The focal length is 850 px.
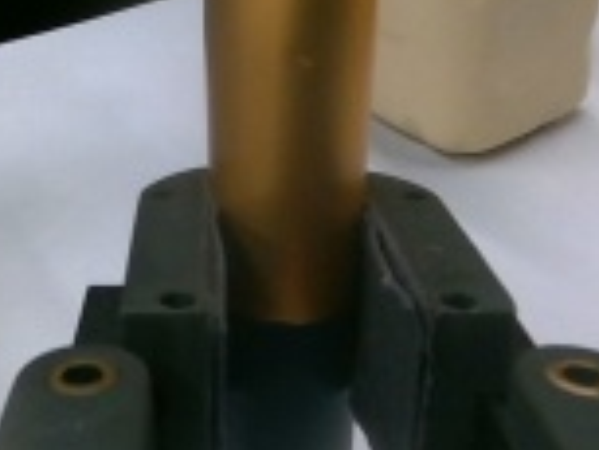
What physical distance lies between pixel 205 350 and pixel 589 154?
31.2cm

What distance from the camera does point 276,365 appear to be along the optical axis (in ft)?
0.277

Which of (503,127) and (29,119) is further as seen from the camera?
(29,119)

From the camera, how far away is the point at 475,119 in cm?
34.1

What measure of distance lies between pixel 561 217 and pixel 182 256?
0.267 meters

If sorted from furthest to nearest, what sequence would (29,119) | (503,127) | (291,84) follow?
1. (29,119)
2. (503,127)
3. (291,84)

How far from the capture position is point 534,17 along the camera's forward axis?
0.324 metres

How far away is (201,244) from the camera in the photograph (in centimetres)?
7.6

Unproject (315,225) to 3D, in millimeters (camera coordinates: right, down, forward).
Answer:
(1, 0, 81)

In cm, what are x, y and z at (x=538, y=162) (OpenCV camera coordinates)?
(9.3, -2.5, 34.9)

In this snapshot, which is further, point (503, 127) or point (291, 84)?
point (503, 127)

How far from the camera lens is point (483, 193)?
33.4cm

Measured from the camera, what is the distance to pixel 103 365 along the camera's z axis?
0.065 metres

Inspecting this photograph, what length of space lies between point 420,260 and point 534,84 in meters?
0.284

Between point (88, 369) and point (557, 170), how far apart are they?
0.303 m

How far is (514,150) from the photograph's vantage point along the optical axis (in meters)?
0.358

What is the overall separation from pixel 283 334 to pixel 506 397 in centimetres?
2.2

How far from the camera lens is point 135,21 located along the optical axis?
513mm

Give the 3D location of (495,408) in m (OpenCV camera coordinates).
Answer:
(0.016, 0.015, 0.073)

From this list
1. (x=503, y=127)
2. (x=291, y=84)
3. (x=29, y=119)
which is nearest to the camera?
(x=291, y=84)

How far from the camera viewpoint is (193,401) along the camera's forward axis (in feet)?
0.224
